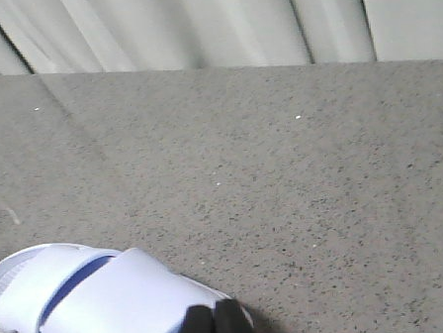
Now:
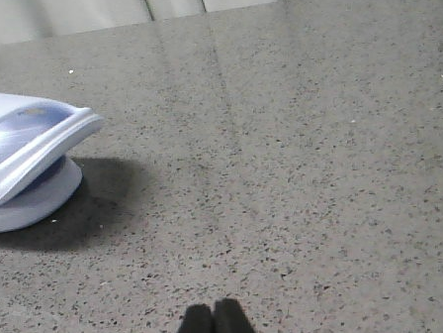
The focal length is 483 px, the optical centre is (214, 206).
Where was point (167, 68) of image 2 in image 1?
[325, 161]
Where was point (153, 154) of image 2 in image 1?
[304, 317]
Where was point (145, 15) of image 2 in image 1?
[304, 56]
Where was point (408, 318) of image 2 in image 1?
out of view
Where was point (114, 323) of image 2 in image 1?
out of view
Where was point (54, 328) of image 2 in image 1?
out of view
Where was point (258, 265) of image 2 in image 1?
out of view
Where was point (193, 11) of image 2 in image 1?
[361, 58]
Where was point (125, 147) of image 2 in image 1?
[273, 292]
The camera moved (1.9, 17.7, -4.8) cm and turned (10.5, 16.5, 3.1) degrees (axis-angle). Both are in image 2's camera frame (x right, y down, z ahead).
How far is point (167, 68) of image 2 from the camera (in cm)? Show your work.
In image 1: (325, 161)
Lens distortion: small
Without the rotation = (325, 161) rotated by (-10.5, -16.5, -3.1) degrees = (183, 248)
Shift in y = 248 - 68 = 180 px
Pixels from centre = 248 - 206 = 42 px
Depth = (focal length · move down - pixels from centre · move ahead) / shift = (483 · 17.7 - 42 · (-4.8)) / 180 = (8549.1 - (-201.6)) / 180 = 8750.7 / 180 = 48.6 cm
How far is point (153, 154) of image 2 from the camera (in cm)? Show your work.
In image 1: (304, 317)
Lens distortion: small
Without the rotation = (304, 317) rotated by (-10.5, -16.5, -3.1) degrees = (173, 412)
Shift in y = 412 - 154 = 258 px
Pixels from centre = 412 - 206 = 206 px
Depth = (focal length · move down - pixels from centre · move ahead) / shift = (483 · 17.7 - 206 · (-4.8)) / 258 = (8549.1 - (-988.8)) / 258 = 9537.9 / 258 = 37.0 cm
